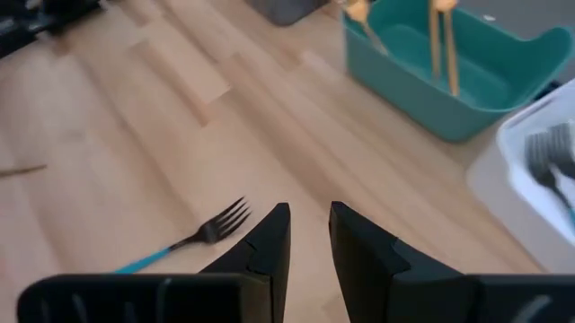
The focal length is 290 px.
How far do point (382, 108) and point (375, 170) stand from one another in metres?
0.085

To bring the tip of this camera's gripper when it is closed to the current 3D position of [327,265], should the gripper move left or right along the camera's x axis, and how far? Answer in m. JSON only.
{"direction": "right", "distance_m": 0.030}

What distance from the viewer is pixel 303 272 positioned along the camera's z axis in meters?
0.277

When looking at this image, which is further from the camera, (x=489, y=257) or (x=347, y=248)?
(x=489, y=257)

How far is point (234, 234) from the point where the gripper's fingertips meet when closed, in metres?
0.207

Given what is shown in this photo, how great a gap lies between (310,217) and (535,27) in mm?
420

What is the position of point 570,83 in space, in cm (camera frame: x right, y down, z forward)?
(24.7, -6.8, 25.0)

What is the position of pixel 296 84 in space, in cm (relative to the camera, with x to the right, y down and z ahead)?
(1.5, -10.2, 38.0)

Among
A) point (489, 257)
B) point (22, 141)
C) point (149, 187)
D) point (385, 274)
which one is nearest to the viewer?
point (385, 274)

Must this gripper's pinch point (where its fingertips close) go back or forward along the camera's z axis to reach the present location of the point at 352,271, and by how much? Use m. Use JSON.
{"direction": "back", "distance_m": 0.026}

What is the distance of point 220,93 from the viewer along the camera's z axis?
38.3cm

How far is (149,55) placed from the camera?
42.8 centimetres

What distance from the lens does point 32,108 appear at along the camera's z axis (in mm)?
401

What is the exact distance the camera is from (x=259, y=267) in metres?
0.060

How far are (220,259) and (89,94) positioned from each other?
0.443 metres

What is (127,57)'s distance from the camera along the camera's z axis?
43.0 cm

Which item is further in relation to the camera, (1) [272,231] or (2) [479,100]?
(2) [479,100]

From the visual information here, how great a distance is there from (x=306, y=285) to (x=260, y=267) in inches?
9.15

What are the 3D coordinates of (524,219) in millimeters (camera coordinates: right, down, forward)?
(207, 49, 249)

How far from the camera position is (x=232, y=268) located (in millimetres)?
60

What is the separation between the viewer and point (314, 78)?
1.253ft

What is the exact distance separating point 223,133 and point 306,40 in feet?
0.603

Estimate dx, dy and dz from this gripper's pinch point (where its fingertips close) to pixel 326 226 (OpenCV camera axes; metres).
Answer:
(0.031, 0.046, 0.186)

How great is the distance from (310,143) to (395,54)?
17.5 centimetres

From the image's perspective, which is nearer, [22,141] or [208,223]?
[208,223]

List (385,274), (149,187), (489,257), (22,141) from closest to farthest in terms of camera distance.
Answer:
(385,274)
(489,257)
(149,187)
(22,141)

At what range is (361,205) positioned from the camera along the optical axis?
0.991 ft
